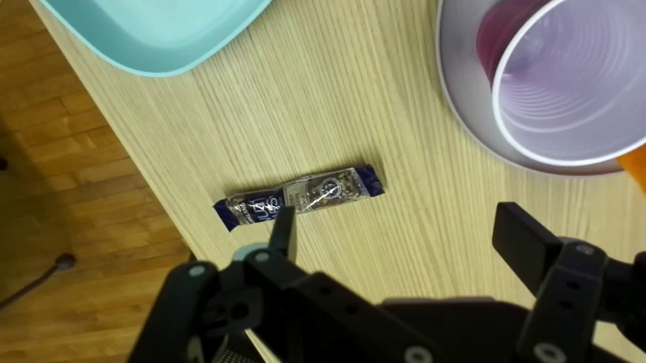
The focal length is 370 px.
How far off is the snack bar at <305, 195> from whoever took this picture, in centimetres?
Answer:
34.7 cm
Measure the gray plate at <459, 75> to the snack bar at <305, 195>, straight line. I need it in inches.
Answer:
6.6 in
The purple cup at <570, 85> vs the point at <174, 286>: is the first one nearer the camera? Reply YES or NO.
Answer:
NO
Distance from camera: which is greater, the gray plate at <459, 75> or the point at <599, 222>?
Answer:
the point at <599, 222>
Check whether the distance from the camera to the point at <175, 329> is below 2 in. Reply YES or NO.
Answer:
NO
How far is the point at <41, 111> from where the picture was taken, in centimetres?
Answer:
121.7 cm
